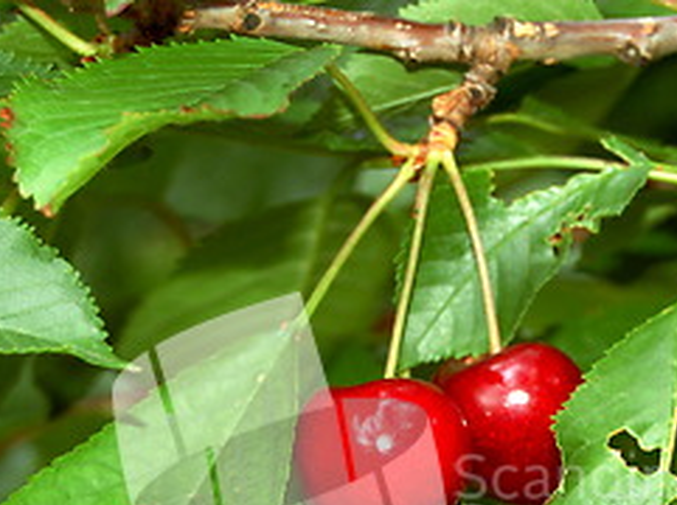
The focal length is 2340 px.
Camera distance of the pair of cherries at (434, 444)? Reply in plain English. I'd estimate 294 millimetres.
Checking: how far is the cherry stem at (411, 267) from the red cherry at (380, 461)? Reply in plain English. They're about 31 millimetres apart.
Work out how far the cherry stem at (411, 267) is from the camera's viewpoint. Reply in plain English. Looks like 307 millimetres.
